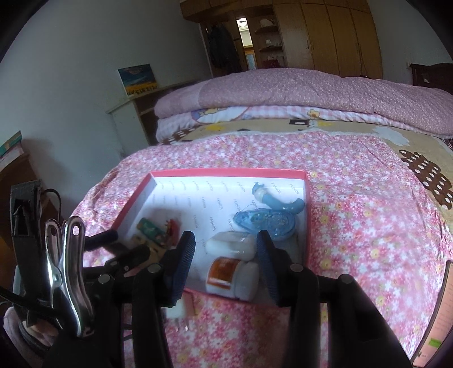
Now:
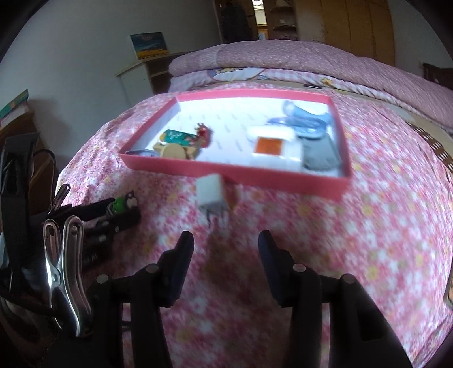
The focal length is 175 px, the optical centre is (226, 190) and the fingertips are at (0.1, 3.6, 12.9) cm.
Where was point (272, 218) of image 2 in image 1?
[229, 326]
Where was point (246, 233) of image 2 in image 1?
[207, 336]
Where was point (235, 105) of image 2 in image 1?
[206, 185]
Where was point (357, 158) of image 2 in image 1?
[328, 251]
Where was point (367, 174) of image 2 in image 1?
[336, 272]
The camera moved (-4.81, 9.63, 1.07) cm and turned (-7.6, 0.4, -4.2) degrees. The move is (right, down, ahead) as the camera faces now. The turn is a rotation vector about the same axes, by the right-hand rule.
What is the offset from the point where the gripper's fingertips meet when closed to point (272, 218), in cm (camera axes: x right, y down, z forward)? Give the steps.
In image 1: (229, 326)
Lens distortion: too large to triangulate
Depth ≈ 14.7 cm
Right of the camera = (x − centre x) × depth ÷ focal length = (272 − 226) × 14.7 ÷ 175 = 3.9 cm
Down from the camera = (y − centre y) × depth ÷ focal length = (218 − 190) × 14.7 ÷ 175 = 2.4 cm
Offset = (right, down, depth) − fingertips = (3.9, 2.4, 14.7) − (0.1, 3.6, 12.9) = (3.8, -1.2, 1.8) cm
Between the fingers? no
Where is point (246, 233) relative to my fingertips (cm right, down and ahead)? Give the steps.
In image 1: (207, 336)
Lens distortion: too large to triangulate
Depth ≈ 14.3 cm
Right of the camera = (x − centre x) × depth ÷ focal length = (246 − 226) × 14.3 ÷ 175 = 1.6 cm
Down from the camera = (y − centre y) × depth ÷ focal length = (233 − 190) × 14.3 ÷ 175 = 3.5 cm
Offset = (right, down, depth) − fingertips = (1.6, 3.5, 14.3) − (0.1, 3.6, 12.9) = (1.5, -0.1, 1.4) cm
Between the fingers? maybe
